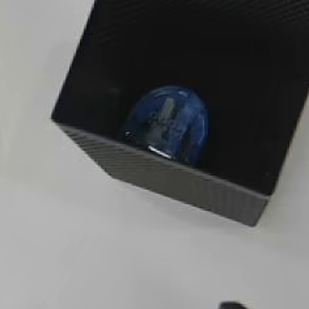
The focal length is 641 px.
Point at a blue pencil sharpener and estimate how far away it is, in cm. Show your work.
Pixel: (168, 122)
Edge pixels: (134, 106), (208, 135)
Size in the image = √((208 - 134)² + (135 - 106)²) = 79 px
True size ≈ 3.4 cm
Distance from the camera = focal length × true size / size in the image = 641 × 3.4 / 79 = 27.6 cm
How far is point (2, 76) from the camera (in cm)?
32.3
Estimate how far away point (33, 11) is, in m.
0.323
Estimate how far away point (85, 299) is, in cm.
29.7
